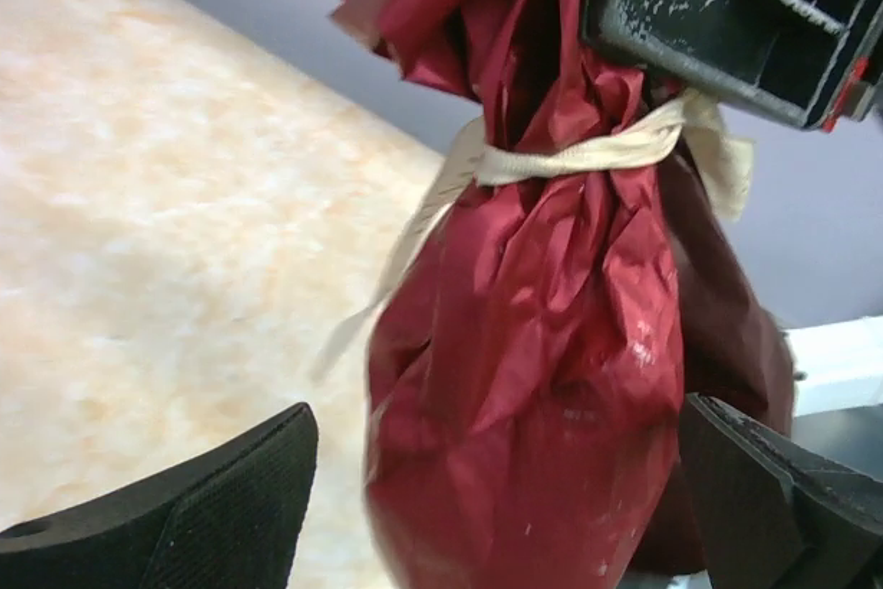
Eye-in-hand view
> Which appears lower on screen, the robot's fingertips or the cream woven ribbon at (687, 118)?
the robot's fingertips
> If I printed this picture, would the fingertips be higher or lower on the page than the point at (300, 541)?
higher
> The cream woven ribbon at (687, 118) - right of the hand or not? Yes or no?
yes
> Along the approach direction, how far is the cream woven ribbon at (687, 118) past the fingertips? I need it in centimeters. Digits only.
6.0
